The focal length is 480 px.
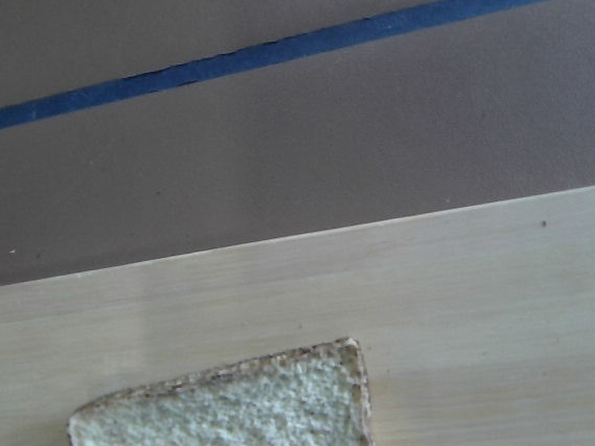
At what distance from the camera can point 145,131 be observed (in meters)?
0.212

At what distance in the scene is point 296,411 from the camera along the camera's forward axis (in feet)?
0.560

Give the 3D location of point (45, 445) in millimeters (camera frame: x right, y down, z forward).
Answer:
(-102, 90, 193)

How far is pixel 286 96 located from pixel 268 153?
0.025 metres

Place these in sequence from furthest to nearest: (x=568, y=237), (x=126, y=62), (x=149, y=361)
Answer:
1. (x=126, y=62)
2. (x=149, y=361)
3. (x=568, y=237)

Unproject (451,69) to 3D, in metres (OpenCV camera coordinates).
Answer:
(0.061, -0.061, 0.190)

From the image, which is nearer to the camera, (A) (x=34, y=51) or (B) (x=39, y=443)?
(B) (x=39, y=443)

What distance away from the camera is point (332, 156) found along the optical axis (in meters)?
0.196

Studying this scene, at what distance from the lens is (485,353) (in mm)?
168

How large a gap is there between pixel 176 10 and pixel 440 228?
14.9 cm

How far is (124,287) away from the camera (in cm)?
19.5

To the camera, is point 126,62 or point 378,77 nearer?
point 378,77

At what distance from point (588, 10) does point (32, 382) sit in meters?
0.264

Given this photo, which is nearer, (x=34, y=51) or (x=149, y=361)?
(x=149, y=361)

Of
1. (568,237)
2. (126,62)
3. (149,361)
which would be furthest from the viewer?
(126,62)

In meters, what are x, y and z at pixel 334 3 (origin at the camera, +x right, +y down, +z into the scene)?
(0.015, -0.092, 0.201)

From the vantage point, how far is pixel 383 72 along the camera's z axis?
0.195 meters

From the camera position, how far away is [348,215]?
0.193 meters

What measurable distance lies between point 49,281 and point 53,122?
0.074 meters

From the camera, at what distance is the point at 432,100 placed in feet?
0.626

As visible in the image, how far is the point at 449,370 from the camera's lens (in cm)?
17.0

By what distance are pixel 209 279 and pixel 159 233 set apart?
35 millimetres

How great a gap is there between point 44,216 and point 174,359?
9.3 cm
